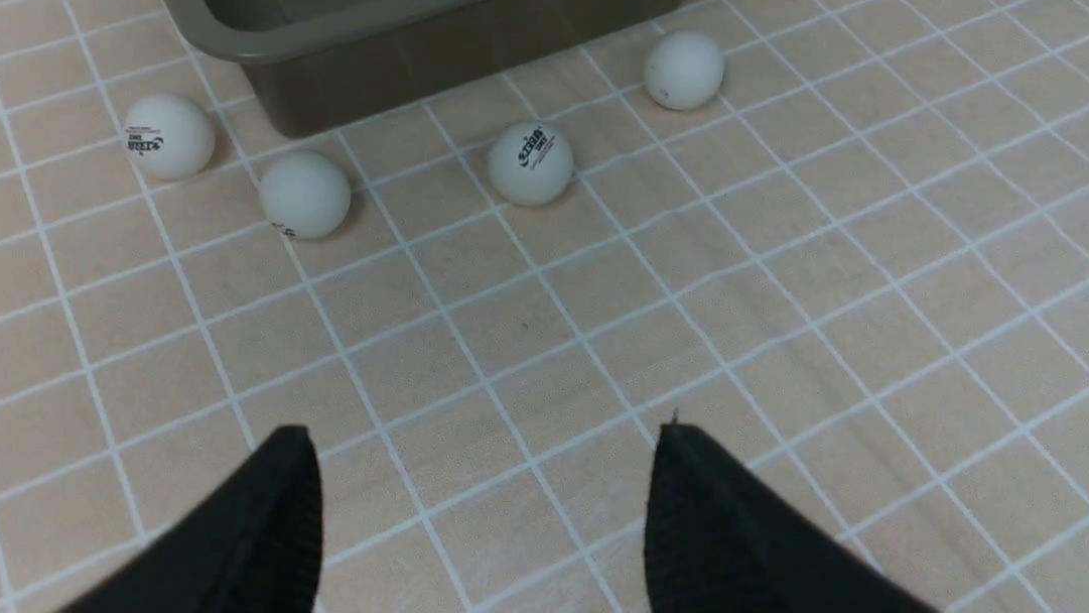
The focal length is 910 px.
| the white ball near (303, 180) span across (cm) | 3.9 |
